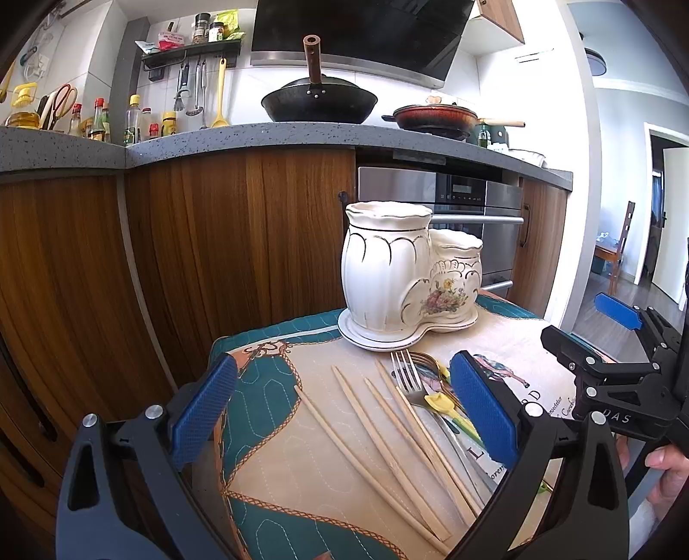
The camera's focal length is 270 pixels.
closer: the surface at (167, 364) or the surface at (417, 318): the surface at (417, 318)
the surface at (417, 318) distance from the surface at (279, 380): 15 centimetres
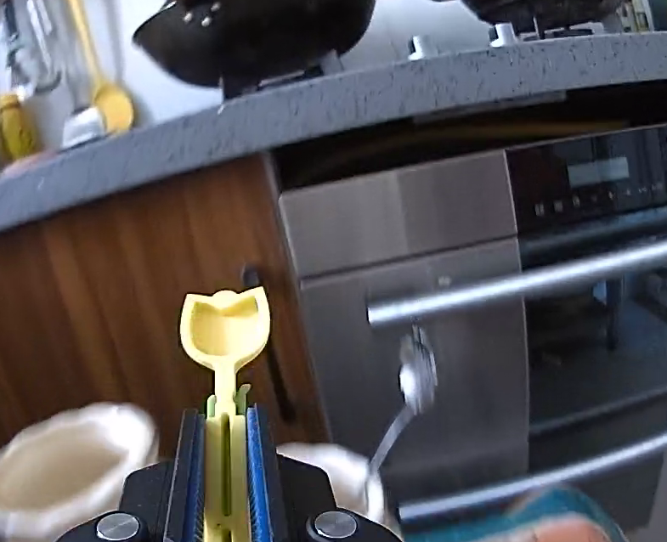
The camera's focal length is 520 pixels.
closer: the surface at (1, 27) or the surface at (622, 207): the surface at (622, 207)
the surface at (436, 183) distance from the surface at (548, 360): 21 centimetres
